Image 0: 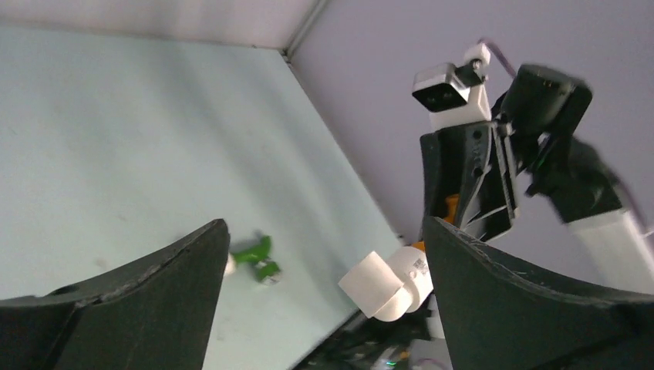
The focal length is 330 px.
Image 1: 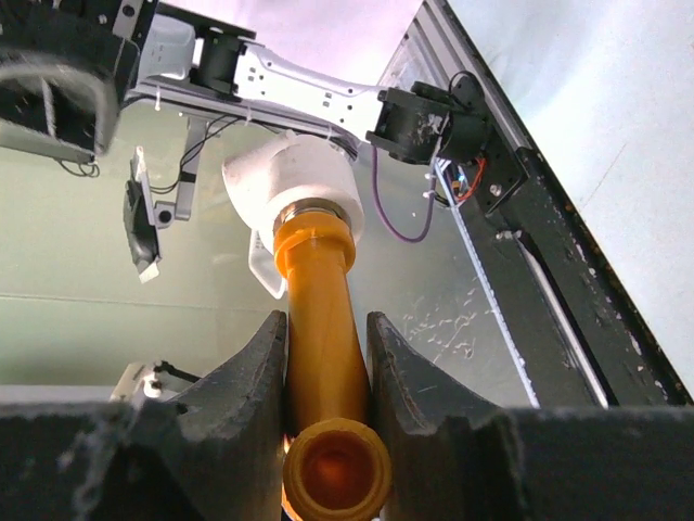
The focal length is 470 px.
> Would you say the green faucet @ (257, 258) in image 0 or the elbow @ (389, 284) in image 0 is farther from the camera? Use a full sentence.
Between the green faucet @ (257, 258) in image 0 and the elbow @ (389, 284) in image 0, the more distant from the lens is the green faucet.
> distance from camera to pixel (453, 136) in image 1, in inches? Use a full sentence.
The distance from the camera to pixel (453, 136) in image 1 comes out to 22.0 inches.
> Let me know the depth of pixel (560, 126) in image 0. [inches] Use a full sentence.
The camera is separated from pixel (560, 126) in image 0 by 12.8 inches.
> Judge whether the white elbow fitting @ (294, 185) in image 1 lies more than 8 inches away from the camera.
No.
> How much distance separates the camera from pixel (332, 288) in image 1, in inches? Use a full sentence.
From the lens, pixel (332, 288) in image 1 is about 5.3 inches away.
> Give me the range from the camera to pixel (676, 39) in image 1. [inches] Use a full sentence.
In camera coordinates, pixel (676, 39) in image 1 has a depth of 15.9 inches.
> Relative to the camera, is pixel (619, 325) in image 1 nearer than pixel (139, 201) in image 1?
Yes.
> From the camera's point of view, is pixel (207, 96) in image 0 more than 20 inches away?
Yes.
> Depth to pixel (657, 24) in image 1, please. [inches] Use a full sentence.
Pixel (657, 24) in image 1 appears at a camera distance of 16.6 inches.
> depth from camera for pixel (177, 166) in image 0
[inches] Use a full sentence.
Relative to the camera, pixel (177, 166) in image 0 sits at a depth of 22.9 inches.
